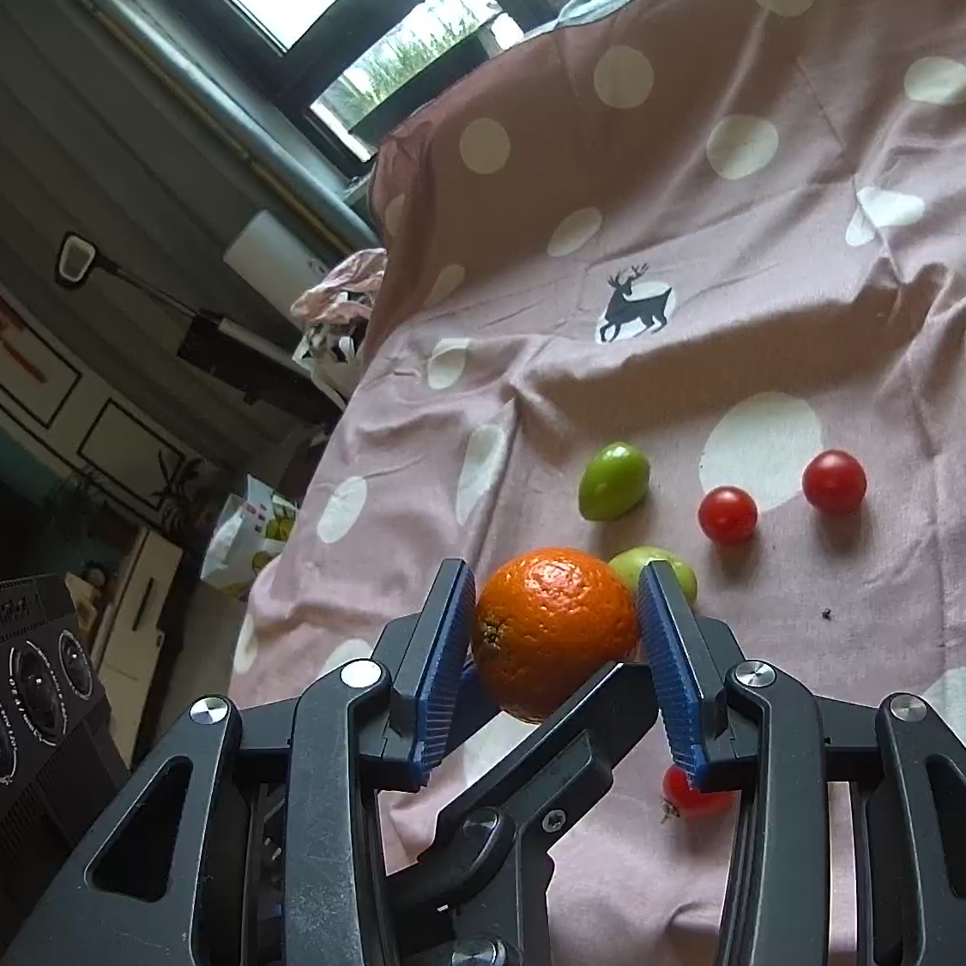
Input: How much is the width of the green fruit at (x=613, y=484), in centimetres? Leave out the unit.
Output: 5
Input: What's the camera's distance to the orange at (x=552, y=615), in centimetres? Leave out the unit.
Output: 11
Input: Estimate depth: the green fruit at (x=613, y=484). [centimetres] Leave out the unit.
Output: 27
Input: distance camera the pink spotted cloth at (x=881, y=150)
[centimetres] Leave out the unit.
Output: 30
